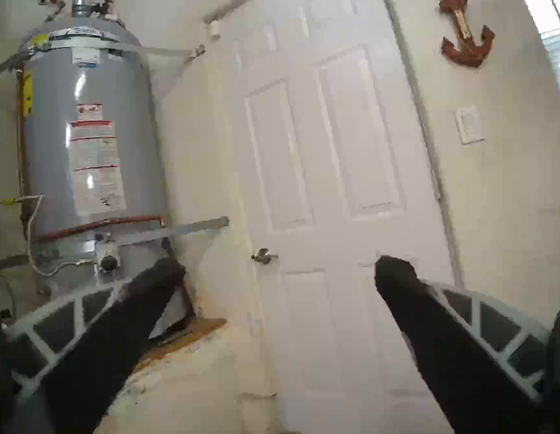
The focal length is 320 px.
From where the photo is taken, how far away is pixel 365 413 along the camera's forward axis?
48.29 inches

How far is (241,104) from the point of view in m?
1.395

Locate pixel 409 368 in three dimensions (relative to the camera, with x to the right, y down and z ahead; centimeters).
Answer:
(47.2, 55.6, 111.8)

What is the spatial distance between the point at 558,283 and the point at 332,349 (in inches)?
32.75

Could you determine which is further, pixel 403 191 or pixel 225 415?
pixel 225 415

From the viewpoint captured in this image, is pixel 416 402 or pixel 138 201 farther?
pixel 138 201

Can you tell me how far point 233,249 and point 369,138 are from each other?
0.778 m

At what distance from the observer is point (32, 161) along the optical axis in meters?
1.134

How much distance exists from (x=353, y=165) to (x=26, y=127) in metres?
1.338

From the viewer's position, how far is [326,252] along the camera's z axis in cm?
125.1

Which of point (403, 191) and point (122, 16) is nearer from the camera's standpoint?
point (403, 191)

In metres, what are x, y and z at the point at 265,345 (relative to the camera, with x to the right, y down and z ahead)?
(-0.063, 0.590, 1.447)

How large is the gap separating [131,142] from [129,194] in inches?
9.63

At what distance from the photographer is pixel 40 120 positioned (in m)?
1.133

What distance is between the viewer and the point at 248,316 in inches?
57.21

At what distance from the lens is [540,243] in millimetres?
832

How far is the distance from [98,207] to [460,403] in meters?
1.338

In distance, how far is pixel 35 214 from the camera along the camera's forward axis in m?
1.138

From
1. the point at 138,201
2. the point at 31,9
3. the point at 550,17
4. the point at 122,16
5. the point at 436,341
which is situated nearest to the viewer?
the point at 436,341

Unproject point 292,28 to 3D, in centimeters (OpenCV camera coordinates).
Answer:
(5.4, -78.7, 122.6)

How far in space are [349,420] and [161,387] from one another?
0.768 m

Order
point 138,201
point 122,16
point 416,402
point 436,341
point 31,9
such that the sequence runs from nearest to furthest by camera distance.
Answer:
1. point 436,341
2. point 416,402
3. point 138,201
4. point 31,9
5. point 122,16

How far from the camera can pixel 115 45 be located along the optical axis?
1.269 metres
